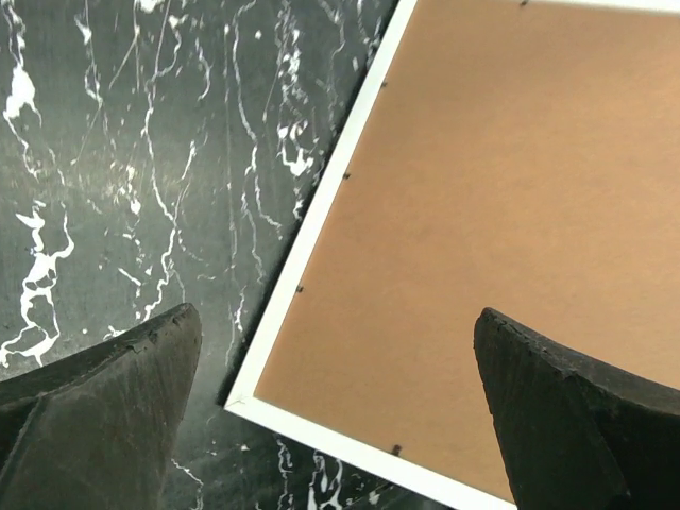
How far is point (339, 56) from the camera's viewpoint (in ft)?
1.325

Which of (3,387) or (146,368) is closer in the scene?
(3,387)

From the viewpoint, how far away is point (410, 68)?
16.26 inches

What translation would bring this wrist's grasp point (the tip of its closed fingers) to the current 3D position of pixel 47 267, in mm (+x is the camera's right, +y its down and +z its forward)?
(-166, -12, 112)

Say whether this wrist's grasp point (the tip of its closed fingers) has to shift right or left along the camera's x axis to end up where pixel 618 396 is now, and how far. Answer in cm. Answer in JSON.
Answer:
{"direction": "right", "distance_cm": 4.7}

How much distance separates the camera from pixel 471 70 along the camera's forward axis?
15.65 inches

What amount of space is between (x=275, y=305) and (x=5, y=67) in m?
0.223

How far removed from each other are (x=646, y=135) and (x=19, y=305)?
0.435 m

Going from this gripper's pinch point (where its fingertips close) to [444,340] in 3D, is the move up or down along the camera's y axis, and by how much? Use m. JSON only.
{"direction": "down", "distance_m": 0.042}

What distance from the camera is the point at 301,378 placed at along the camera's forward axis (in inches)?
13.36

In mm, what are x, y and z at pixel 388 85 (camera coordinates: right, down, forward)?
(43, -152, 412)

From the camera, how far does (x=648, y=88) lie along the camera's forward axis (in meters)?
0.354

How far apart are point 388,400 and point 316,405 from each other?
2.07 inches

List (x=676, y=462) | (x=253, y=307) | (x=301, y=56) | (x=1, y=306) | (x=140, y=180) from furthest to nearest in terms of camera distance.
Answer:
(x=301, y=56)
(x=253, y=307)
(x=140, y=180)
(x=1, y=306)
(x=676, y=462)

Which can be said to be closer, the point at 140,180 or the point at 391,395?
the point at 140,180

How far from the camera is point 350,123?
0.407 meters

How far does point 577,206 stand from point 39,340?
364mm

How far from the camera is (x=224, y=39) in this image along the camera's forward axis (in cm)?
32.9

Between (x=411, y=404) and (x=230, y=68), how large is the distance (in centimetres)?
27.2

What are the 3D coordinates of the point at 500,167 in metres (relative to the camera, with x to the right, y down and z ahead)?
(0.127, -0.069, 0.361)

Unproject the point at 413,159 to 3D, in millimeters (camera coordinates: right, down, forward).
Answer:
(61, -79, 381)

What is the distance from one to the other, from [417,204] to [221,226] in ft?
0.500

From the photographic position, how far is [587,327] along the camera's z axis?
306 millimetres

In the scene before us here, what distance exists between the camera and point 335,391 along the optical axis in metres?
0.331

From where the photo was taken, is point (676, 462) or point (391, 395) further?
point (391, 395)

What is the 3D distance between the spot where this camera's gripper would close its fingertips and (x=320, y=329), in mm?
204

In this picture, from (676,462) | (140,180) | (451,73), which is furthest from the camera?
(451,73)
